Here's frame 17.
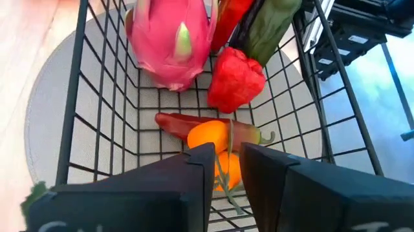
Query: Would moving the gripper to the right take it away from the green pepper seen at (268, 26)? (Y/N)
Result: N.
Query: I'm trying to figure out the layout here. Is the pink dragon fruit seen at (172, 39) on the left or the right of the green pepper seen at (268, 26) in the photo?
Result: left
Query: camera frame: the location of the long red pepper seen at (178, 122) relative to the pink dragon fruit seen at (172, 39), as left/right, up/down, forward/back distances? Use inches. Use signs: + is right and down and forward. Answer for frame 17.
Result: (0.1, 3.3, 1.0)
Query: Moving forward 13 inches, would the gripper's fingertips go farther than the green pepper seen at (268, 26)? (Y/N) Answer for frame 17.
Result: Y.
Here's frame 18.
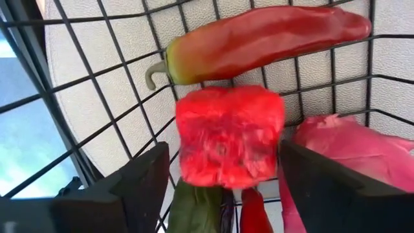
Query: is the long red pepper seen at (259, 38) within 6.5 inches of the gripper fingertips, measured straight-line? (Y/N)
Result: Y.
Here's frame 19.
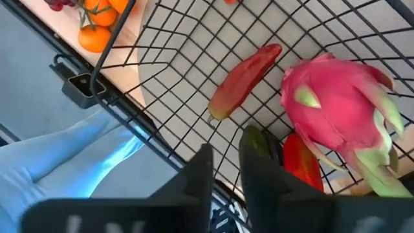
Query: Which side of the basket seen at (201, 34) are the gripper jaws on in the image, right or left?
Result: right
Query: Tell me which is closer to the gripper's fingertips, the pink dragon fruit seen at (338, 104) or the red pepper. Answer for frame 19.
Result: pink dragon fruit
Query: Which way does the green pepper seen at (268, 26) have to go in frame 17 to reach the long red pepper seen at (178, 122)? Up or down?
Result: down
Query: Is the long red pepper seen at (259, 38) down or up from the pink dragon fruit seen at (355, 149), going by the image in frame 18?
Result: up
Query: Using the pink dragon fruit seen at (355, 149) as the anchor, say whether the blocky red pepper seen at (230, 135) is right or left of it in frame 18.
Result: left
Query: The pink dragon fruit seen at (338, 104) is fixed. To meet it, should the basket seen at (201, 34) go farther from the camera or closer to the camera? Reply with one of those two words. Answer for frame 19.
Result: closer
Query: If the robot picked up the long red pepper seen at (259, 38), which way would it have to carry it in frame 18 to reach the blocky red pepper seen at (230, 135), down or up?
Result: down
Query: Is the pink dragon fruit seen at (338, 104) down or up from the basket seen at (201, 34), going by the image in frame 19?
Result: down
